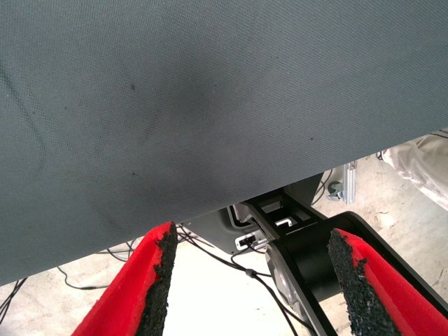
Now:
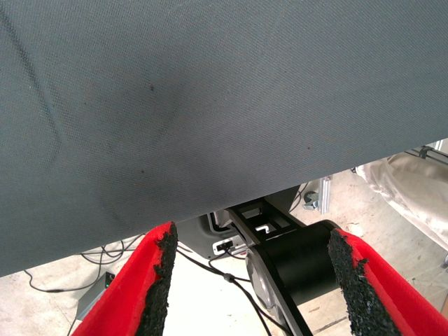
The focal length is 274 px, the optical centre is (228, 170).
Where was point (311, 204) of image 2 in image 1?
[335, 194]
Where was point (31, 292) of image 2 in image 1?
[67, 290]
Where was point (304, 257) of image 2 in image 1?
[325, 251]
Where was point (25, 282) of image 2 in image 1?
[61, 280]
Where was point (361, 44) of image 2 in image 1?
[363, 19]
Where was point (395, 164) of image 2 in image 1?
[426, 147]
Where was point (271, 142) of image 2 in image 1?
[269, 135]
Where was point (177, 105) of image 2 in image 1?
[162, 102]
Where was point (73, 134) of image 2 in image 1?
[57, 140]
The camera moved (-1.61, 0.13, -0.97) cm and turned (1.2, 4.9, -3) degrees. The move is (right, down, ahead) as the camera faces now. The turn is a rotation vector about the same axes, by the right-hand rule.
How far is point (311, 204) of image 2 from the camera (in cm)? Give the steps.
Match in image 1: (335, 194)
Lens distortion: small
Corrected for the turn = (335, 194) rotated by (-1.2, -4.9, 3) degrees = (308, 204)
Parallax in x = 308 − 311 = -3 px, too small to triangulate
Depth by eye ≈ 131.9 cm
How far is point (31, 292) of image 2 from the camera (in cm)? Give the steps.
Match in image 1: (67, 290)
Lens distortion: small
Corrected for the turn = (67, 290) rotated by (-1.2, -4.9, 3) degrees = (25, 294)
Parallax in x = 25 − 31 = -6 px, too small to triangulate
Depth by eye ≈ 110.1 cm
